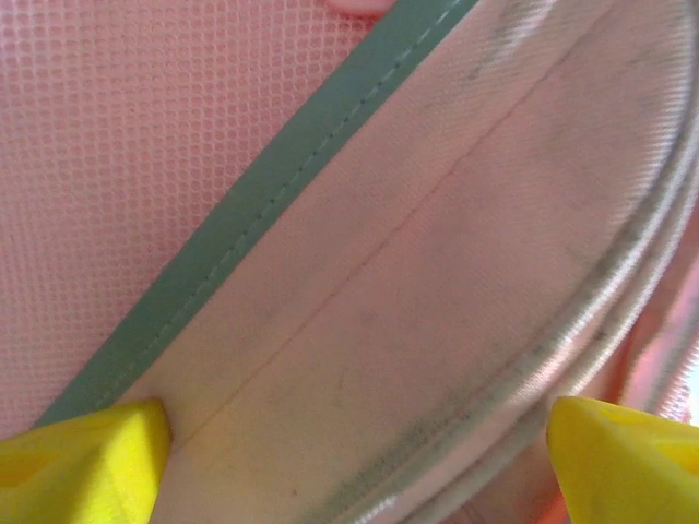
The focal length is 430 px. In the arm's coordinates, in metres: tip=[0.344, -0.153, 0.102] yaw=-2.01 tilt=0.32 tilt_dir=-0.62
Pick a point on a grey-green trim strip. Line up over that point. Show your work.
Grey-green trim strip: pixel (272, 209)
Spot straight below the gripper: (357, 421)
Error right in the image ≈ -0.017 m
Error up in the image ≈ 0.046 m
Image right, in the arm's axes = (cos(yaw), sin(yaw)) = (cos(-2.01), sin(-2.01)) = (-0.425, -0.905)
Image up, in the arm's axes = (-sin(yaw), cos(yaw)) = (0.905, -0.425)
Move = error right × image right + error up × image up = -0.017 × (-0.425, -0.905) + 0.046 × (0.905, -0.425) = (0.049, -0.004) m
Goal = tip + move = (0.344, -0.153) + (0.049, -0.004) = (0.393, -0.157) m
Distance to move = √(0.049² + (-0.004)²) = 0.049 m
Lined up before the move (within 0.02 m)? 0.049 ≥ 0.02, so no
